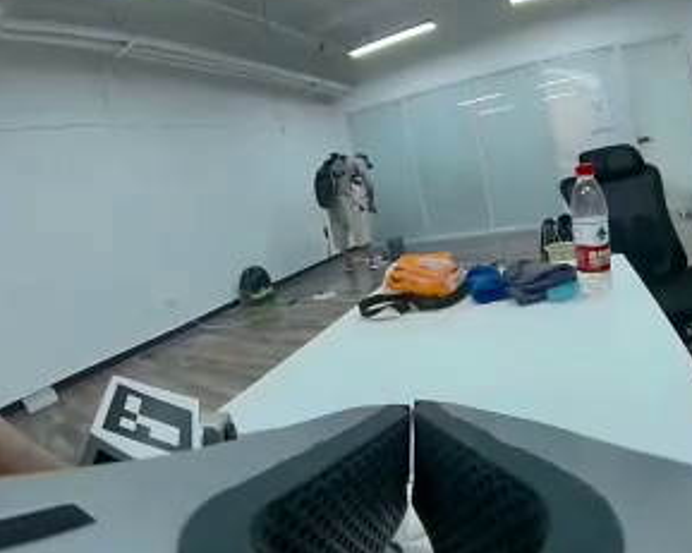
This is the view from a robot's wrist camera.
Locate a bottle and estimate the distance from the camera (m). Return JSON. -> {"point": [590, 219], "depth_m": 0.53}
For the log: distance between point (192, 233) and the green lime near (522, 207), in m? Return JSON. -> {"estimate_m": null}
